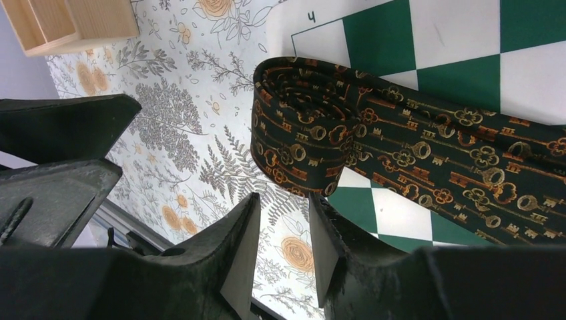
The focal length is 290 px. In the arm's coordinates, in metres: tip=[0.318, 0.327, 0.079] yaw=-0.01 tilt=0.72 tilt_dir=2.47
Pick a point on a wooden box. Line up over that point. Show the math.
Wooden box: at (59, 26)
Spot straight below the gripper: (306, 180)
Error right in the picture ≈ -0.299 m
Error up in the picture ≈ 0.082 m
Picture right, in the arm's axes = (cos(yaw), sin(yaw)) = (cos(-0.01), sin(-0.01)) = (1.000, -0.010)
Picture up, in the arm's axes = (-sin(yaw), cos(yaw)) = (0.010, 1.000)
Move = error right × picture right + error up × picture up = -0.299 × (1.000, -0.010) + 0.082 × (0.010, 1.000) = (-0.298, 0.085) m
Goal = tip + move = (0.318, 0.327) + (-0.298, 0.085) = (0.020, 0.412) m
Distance to move = √((-0.298)² + 0.085²) = 0.310 m
Lined up before the move (within 0.02 m)? 0.310 ≥ 0.02, so no
